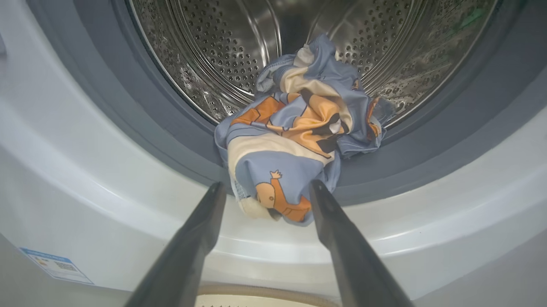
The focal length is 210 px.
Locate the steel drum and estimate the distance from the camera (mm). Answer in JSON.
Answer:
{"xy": [213, 47], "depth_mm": 449}

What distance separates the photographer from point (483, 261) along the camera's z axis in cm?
23.1

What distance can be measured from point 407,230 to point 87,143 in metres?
0.303

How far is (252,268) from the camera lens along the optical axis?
26.5 cm

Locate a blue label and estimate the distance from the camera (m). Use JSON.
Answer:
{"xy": [56, 264], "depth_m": 0.271}

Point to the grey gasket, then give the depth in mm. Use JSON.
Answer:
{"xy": [448, 144], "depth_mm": 164}

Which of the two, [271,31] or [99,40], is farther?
[271,31]

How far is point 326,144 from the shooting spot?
171mm

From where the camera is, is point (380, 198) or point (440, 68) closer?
point (380, 198)

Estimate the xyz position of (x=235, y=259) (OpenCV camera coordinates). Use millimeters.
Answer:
(-45, 115, 251)

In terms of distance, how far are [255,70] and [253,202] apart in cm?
40.7

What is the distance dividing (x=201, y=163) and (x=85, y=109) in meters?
0.086

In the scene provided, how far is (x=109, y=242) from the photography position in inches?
8.78

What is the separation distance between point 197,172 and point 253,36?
373 mm

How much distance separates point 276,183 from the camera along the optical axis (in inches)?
5.12

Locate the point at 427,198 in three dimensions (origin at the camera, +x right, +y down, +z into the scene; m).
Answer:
(0.143, 0.033, 0.193)

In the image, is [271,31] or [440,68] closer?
[440,68]

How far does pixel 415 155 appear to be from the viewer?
18.2 centimetres

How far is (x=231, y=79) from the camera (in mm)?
489

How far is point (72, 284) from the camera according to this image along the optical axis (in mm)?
319
